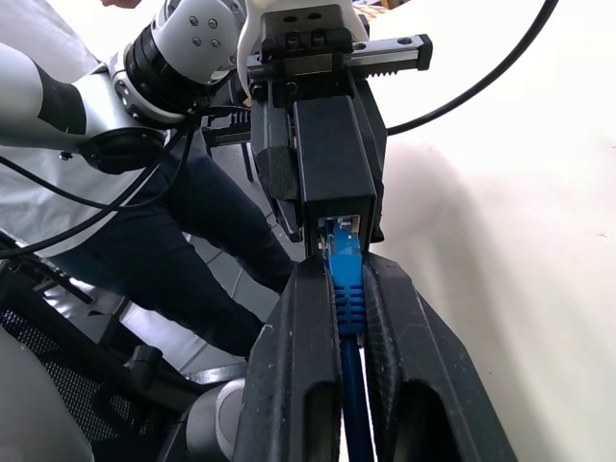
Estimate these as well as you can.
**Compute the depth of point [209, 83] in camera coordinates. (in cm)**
about 25.9 centimetres

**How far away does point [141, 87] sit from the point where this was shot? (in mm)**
about 258 millimetres

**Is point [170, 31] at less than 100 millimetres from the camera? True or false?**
false

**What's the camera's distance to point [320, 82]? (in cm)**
about 13.9 centimetres

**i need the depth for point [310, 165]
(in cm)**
about 10.2 centimetres

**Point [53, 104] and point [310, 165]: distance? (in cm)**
about 23.1 centimetres

